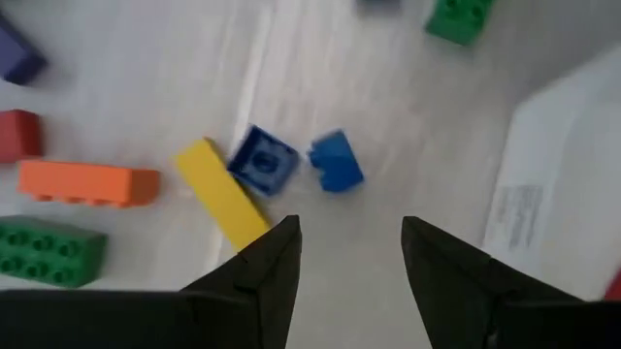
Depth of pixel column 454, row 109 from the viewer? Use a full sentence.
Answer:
As far as I can tell, pixel column 454, row 109 is 20.8 cm from the camera.
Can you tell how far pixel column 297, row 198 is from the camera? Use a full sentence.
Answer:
The distance between the lens and pixel column 297, row 198 is 20.8 cm.
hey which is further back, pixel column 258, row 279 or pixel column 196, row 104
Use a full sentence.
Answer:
Between pixel column 258, row 279 and pixel column 196, row 104, the more distant from the lens is pixel column 196, row 104.
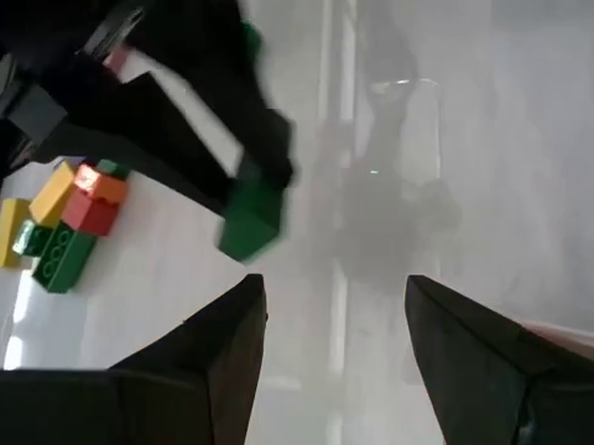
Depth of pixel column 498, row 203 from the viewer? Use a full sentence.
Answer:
As far as I can tell, pixel column 498, row 203 is 23.8 cm from the camera.
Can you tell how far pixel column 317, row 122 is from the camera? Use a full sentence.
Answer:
The distance between the lens and pixel column 317, row 122 is 30.3 cm.
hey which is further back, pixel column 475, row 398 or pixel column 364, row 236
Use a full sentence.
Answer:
Between pixel column 475, row 398 and pixel column 364, row 236, the more distant from the lens is pixel column 364, row 236.
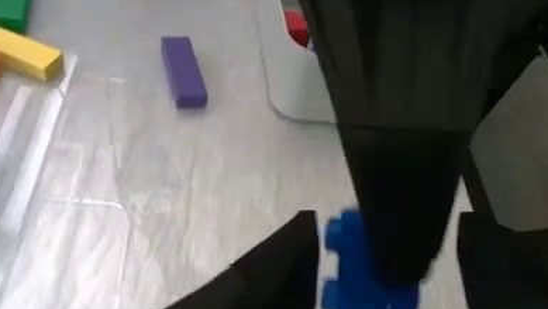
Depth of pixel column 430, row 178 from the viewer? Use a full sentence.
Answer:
As far as I can tell, pixel column 430, row 178 is 10.0 cm from the camera.
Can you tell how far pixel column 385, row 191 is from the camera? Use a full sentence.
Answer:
The distance between the lens and pixel column 385, row 191 is 10.4 cm.
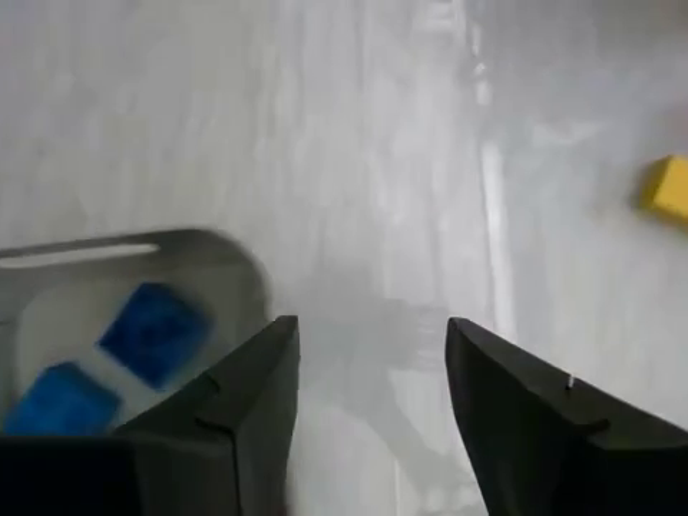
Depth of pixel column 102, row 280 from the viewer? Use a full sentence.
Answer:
As far as I can tell, pixel column 102, row 280 is 21.3 cm from the camera.
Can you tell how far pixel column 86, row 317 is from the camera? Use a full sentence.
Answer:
The distance between the lens and pixel column 86, row 317 is 21.1 cm.
